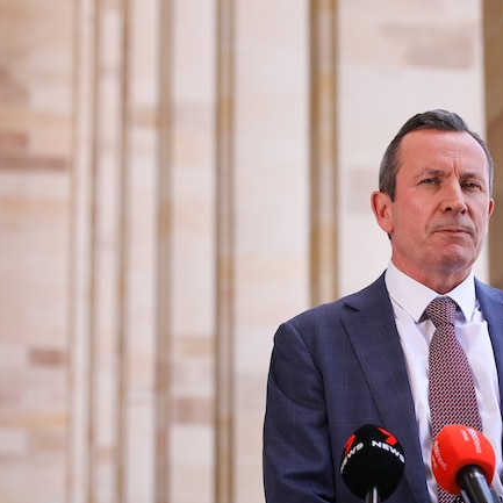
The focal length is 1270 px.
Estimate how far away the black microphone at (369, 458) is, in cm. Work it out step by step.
Edges: (380, 426), (380, 501)
True size across the line of sight ≈ 13.4 cm
Apparent size = 501 - 426 = 75 px
Distance from the camera = focal length · true size / apparent size = 1270 · 13.4 / 75 = 226.9 cm
